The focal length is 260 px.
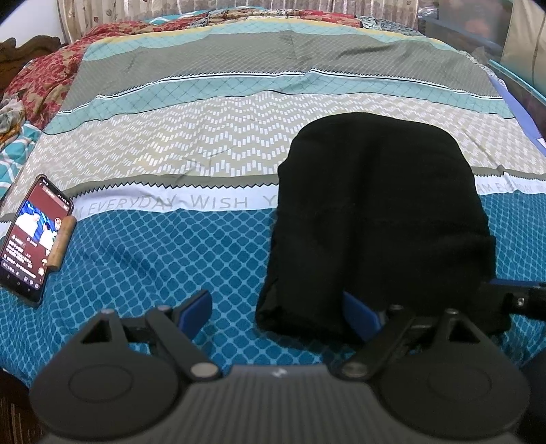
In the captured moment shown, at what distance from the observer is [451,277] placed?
6.42 inches

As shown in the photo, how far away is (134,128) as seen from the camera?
41.1 cm

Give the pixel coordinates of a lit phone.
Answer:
(32, 239)

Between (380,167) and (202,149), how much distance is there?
0.816 ft

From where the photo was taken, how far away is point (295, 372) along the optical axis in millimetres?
59

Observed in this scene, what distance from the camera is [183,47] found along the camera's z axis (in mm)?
548

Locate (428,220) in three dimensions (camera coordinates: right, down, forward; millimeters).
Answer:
(123, -12, 184)

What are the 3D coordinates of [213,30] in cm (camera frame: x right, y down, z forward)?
(-20.9, -64.8, 59.1)

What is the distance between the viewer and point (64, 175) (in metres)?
0.321

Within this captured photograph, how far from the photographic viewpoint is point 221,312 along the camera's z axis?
203 millimetres

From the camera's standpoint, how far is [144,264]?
0.226m

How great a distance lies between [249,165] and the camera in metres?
0.326

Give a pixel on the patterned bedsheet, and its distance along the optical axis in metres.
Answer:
(171, 260), 0.232 metres

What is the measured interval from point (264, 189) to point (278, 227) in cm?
10.0

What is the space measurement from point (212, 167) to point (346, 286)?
0.767 ft

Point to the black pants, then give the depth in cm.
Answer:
(375, 219), 19.5 cm

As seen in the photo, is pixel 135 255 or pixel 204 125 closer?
pixel 135 255

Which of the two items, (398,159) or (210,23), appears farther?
(210,23)

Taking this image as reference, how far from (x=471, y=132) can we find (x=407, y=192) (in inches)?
16.05

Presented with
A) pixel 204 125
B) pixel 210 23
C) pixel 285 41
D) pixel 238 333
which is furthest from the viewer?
pixel 210 23
